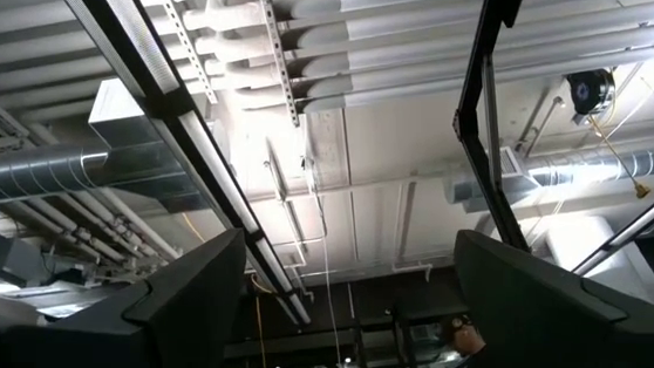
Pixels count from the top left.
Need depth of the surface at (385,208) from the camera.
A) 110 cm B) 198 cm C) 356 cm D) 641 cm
C) 356 cm
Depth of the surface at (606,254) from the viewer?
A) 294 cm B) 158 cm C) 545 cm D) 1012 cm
A) 294 cm
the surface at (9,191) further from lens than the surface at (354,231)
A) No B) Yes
A) No
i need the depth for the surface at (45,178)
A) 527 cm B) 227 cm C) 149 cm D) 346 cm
B) 227 cm
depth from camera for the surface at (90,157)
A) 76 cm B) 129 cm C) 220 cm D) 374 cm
C) 220 cm
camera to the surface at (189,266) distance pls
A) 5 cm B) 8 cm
B) 8 cm
